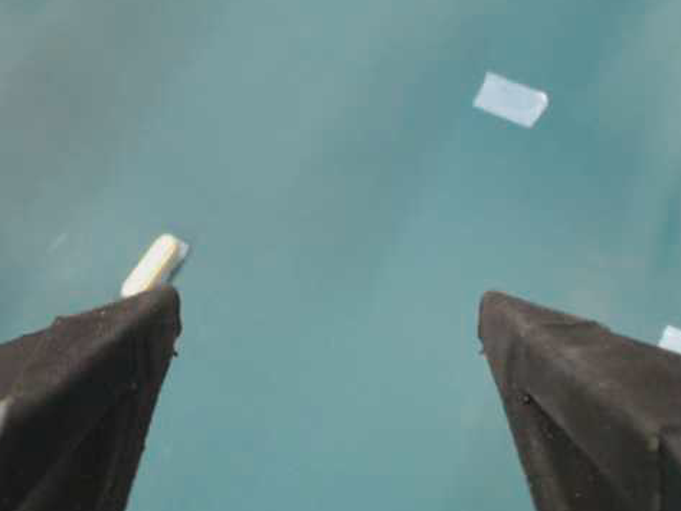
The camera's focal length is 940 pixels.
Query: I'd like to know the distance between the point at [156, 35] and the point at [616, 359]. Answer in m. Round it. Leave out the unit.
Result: 0.28
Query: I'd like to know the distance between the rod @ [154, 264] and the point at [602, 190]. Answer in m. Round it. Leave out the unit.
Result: 0.18
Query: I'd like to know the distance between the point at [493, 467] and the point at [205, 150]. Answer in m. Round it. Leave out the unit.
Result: 0.15
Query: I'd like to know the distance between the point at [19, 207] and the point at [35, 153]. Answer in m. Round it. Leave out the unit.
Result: 0.02
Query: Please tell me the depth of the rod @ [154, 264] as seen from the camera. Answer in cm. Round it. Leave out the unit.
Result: 31
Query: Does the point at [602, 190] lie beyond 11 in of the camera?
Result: Yes
